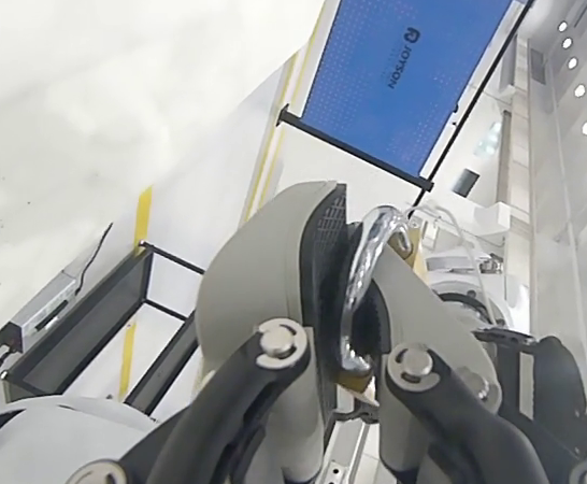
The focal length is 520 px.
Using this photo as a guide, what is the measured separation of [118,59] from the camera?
0.955 ft

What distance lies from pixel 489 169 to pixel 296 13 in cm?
1073.3

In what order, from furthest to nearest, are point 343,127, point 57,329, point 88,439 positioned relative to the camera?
point 343,127 > point 57,329 > point 88,439

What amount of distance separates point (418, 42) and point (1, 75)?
3.202 meters

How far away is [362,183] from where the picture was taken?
3900 mm

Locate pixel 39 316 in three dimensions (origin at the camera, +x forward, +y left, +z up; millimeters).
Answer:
(1842, 857, -253)

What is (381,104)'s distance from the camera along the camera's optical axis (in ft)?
11.192

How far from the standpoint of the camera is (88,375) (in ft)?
8.776

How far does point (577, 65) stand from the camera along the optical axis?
450.30 inches

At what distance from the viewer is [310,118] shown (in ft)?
12.174

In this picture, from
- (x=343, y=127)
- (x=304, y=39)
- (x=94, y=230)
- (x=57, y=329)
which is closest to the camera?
(x=94, y=230)

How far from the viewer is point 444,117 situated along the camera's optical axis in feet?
10.806

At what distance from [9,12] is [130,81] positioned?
0.116m

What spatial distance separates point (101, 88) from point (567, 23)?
1445.3 centimetres

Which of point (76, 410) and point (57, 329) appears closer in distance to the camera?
point (76, 410)

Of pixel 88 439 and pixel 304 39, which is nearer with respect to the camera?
pixel 88 439

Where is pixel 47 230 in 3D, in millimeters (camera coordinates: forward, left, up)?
(325, 146, 7)

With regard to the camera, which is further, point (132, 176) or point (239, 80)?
point (239, 80)

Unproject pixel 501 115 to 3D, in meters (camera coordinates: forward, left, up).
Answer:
(10.911, -4.609, 2.816)

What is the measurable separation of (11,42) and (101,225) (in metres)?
0.195

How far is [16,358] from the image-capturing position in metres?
1.887

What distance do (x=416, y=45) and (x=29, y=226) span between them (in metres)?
3.158

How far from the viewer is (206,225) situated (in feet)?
11.284
